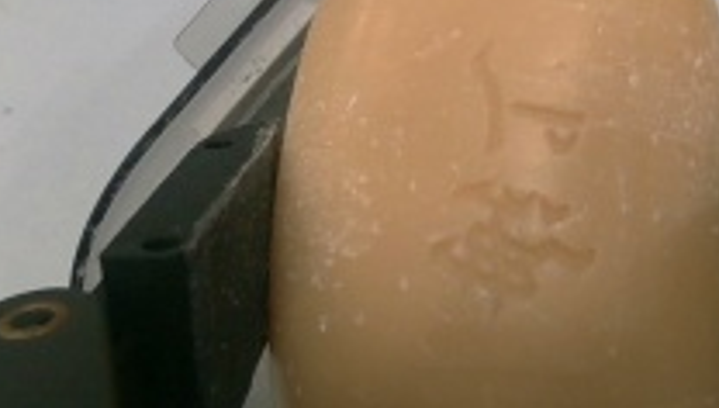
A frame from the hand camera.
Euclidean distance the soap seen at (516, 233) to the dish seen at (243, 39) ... 12.6 centimeters.
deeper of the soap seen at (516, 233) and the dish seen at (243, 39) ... The dish.
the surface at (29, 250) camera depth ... 19.2 centimeters.
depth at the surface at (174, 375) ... 7.8 centimeters.
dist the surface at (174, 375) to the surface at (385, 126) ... 3.5 centimeters.
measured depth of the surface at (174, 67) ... 19.5 centimeters.
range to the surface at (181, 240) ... 7.7 centimeters.
